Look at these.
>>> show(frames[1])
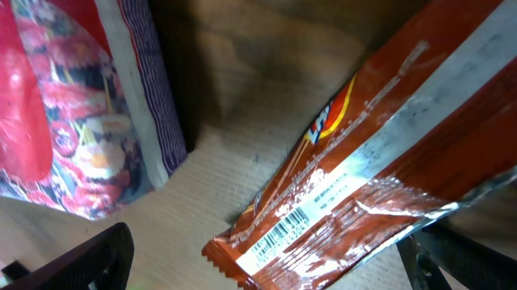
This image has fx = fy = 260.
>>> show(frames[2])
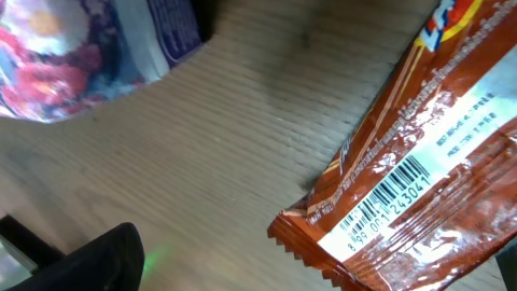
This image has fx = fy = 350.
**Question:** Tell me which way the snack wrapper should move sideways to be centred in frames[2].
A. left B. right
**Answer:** A

